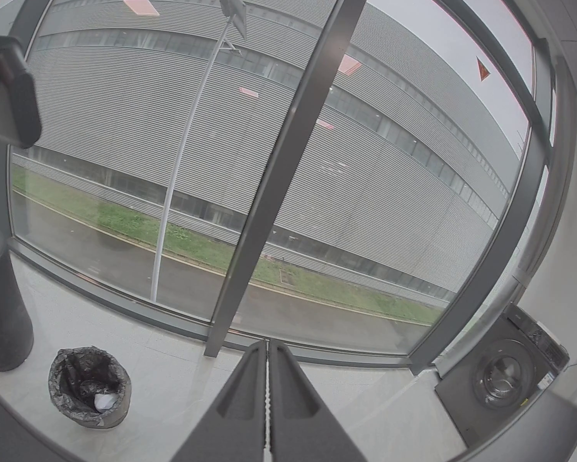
Depth to the spot at 158,157, please.
A: 9.5 inches
B: 24.7 inches
C: 15.3 inches
D: 5.9 inches
B

Checking: how far is the spot at 87,324 from my camera right now?
A: 13.2 inches
B: 22.4 inches
C: 37.8 inches
B

Depth to the spot at 120,312, please.
A: 28.5 inches
B: 61.9 inches
A

Give the depth of the spot at 345,306 relative to the camera.
A: 64.9 inches
B: 39.4 inches
B

